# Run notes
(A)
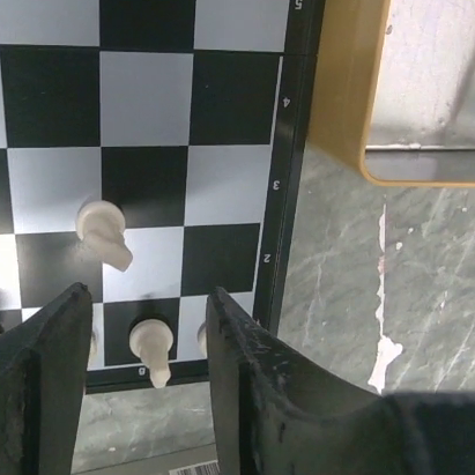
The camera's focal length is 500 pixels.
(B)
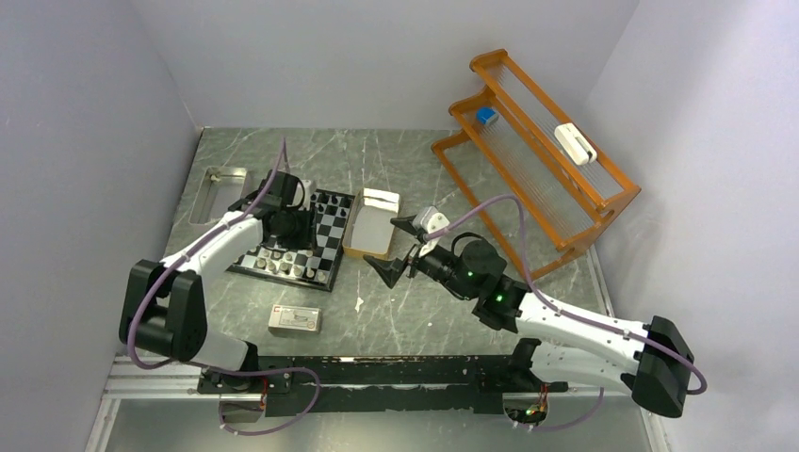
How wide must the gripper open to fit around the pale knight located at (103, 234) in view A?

The width across the pale knight located at (103, 234) in view A works out to 0.6 inches.

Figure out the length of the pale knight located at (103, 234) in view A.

Based on the photo, the length of the pale knight located at (103, 234) in view A is estimated at 0.9 inches.

